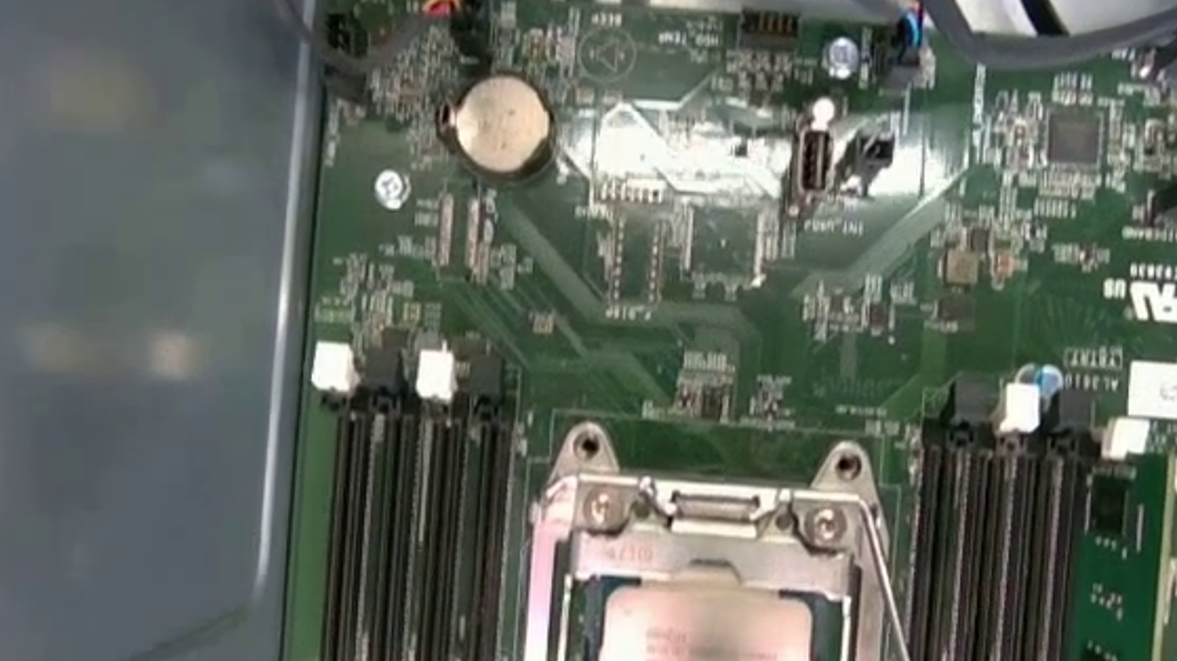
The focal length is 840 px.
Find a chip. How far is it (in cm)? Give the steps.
Position in the image: (1074, 131)
Endpoints: (1047, 138), (1100, 138)
Size in pixels = 1100 - 1047 = 53 px
Real size: about 1.1 cm
Depth = focal length * real size / size in pixels = 840 * 1.1 / 53 = 17.4 cm
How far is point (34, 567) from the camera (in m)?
0.109
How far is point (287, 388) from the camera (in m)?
0.176
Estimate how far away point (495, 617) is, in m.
0.178
